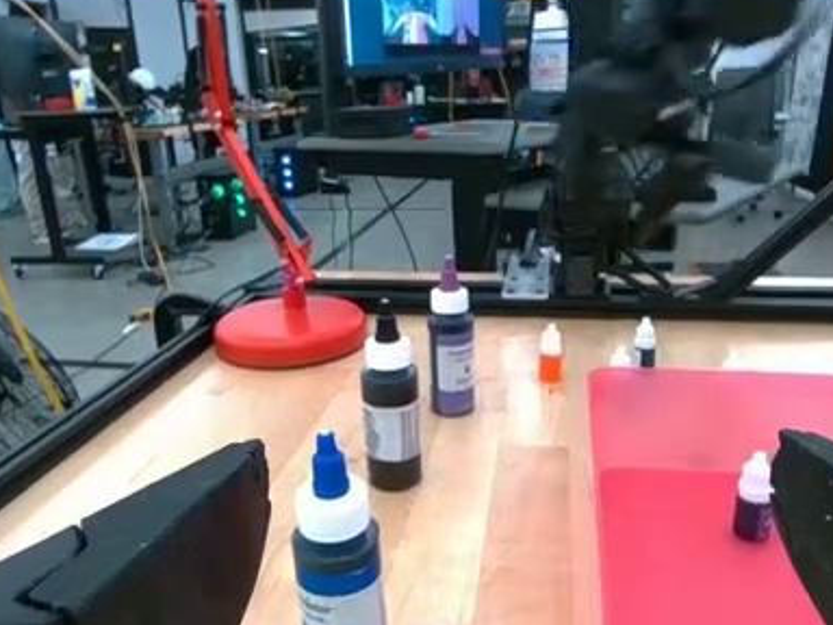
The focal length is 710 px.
Q: If the gripper always grabs whichever remaining object is closest to the camera, would it grab the blue bottle at column 337, row 552 later than the purple-topped bottle at column 452, row 322?
1. no 2. yes
A: 1. no
Q: If a ripple spread out evenly in all directions from the camera, which object would it pass second, the blue bottle at column 337, row 552 or the purple-topped bottle at column 452, row 322?
1. the blue bottle 2. the purple-topped bottle
A: 2. the purple-topped bottle
